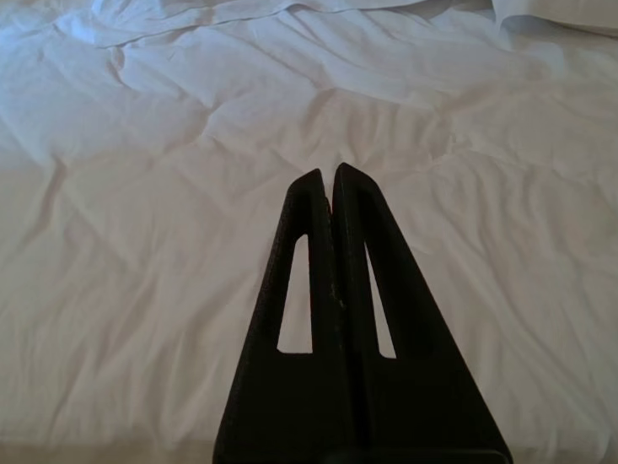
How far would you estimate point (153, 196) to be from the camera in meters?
0.561

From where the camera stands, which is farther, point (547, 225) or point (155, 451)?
point (547, 225)

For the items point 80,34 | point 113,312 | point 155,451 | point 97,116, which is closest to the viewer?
point 155,451

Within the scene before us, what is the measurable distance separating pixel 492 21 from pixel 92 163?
63.1cm

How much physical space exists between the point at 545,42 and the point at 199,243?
598 mm

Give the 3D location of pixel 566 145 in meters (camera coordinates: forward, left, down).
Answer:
(0.631, -0.293, -0.099)

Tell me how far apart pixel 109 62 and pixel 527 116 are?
1.866 feet

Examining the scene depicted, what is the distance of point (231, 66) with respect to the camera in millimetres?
754

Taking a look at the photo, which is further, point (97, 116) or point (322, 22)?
point (322, 22)

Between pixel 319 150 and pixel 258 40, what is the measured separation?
0.283 m

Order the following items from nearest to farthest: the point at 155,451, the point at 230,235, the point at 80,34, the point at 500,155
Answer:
1. the point at 155,451
2. the point at 230,235
3. the point at 500,155
4. the point at 80,34

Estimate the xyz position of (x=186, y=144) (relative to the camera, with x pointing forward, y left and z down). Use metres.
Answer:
(0.627, 0.143, -0.102)

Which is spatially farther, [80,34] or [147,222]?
[80,34]

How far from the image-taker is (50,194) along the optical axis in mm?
561

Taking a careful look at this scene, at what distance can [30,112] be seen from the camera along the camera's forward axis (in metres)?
0.669

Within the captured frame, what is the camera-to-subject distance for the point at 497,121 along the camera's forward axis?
66.4cm

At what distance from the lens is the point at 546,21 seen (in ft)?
2.649

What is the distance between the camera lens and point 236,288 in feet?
1.574

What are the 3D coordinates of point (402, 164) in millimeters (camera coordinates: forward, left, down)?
(609, -103, -76)

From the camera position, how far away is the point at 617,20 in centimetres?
77.1

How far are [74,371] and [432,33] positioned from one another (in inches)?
26.72

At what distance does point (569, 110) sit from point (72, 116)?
24.17 inches

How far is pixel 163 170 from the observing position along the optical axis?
591 millimetres
